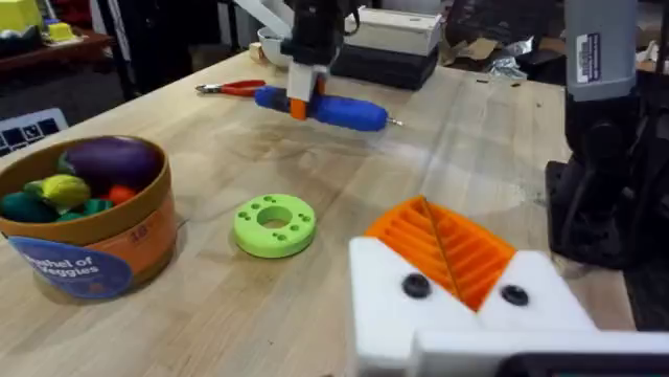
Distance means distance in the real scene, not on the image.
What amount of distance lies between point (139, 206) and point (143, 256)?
0.172 feet

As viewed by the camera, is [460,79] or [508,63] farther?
[508,63]

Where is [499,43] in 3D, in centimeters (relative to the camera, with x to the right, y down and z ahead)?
(71.2, -63.1, 161.6)

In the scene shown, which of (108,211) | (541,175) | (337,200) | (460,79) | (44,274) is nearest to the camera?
(108,211)

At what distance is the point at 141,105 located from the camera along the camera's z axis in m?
0.680

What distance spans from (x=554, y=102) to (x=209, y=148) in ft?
2.206

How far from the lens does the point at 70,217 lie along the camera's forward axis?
309 mm

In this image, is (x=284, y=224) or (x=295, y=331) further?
(x=284, y=224)

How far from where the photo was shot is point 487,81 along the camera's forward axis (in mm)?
858

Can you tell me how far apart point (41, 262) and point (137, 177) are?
104 mm

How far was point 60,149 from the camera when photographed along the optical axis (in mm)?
362

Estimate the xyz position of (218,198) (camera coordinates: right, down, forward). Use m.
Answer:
(-0.138, 0.007, 0.467)

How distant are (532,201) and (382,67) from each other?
428mm

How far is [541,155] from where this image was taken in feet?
1.922

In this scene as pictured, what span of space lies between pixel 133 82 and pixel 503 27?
242.1 cm

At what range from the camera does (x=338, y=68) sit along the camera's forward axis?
0.830m

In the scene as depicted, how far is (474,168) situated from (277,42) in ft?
1.596

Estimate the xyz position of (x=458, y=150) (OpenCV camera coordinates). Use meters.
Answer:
(0.196, -0.065, 0.587)

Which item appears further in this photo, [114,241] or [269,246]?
[269,246]

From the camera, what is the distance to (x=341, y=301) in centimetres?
34.8

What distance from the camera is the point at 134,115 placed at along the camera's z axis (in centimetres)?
64.3

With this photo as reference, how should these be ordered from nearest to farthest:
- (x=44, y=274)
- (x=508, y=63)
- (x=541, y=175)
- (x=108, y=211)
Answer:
(x=108, y=211), (x=44, y=274), (x=541, y=175), (x=508, y=63)

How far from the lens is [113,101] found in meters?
2.754
